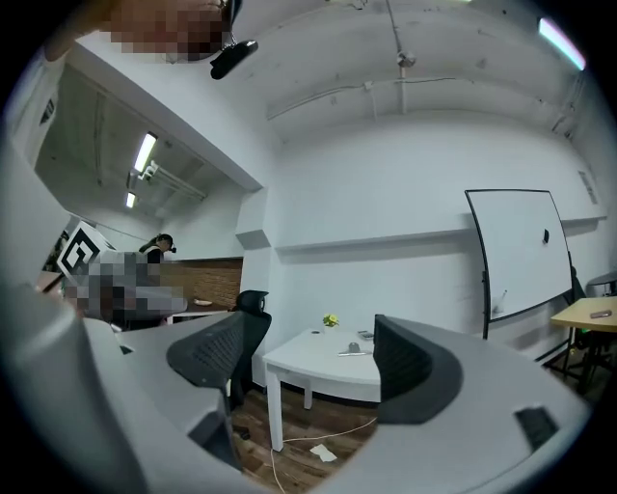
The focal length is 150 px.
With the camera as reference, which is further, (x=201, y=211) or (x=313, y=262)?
(x=201, y=211)

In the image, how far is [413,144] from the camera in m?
1.133

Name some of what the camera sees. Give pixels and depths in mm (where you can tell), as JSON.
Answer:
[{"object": "whiteboard", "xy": [521, 254]}, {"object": "metal clip", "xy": [352, 348], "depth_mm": 645}, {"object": "white table", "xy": [317, 371], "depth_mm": 474}]

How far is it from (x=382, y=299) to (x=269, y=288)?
3.214 ft

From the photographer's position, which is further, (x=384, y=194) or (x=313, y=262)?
(x=313, y=262)

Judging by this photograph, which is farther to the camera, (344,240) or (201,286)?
(201,286)

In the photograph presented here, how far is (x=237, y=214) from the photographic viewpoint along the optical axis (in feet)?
6.154

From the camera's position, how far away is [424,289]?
93.1 cm

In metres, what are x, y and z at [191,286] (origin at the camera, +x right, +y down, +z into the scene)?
(-2.133, 0.761, 2.150)

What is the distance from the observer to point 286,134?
6.105 ft

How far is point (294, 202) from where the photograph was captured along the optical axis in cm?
147.7

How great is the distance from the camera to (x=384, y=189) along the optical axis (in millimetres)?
1134

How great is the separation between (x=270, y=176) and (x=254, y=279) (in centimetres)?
120.1

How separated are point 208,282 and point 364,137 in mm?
2900

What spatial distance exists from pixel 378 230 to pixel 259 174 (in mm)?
1342

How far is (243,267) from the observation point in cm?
147.2

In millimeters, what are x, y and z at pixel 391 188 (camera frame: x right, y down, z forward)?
(706, -475, 1108)

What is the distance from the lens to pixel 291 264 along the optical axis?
1.458 metres
